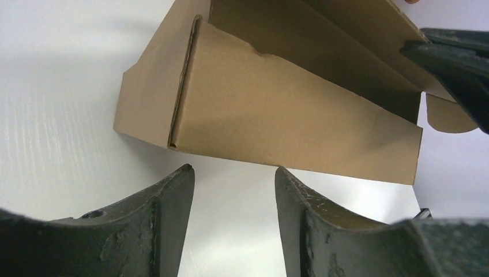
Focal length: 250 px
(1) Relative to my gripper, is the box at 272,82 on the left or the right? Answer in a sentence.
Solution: For alignment with the box at 272,82, the direction of travel is right.
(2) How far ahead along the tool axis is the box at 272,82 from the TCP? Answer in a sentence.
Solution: Ignoring sideways offset, the box at 272,82 is ahead of the fingertips along the approach axis by 0.024 meters.
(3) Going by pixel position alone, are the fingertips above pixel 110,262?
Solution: Yes.
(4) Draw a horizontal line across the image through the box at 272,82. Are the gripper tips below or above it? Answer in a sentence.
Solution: The gripper tips appear below the box at 272,82 in the image.
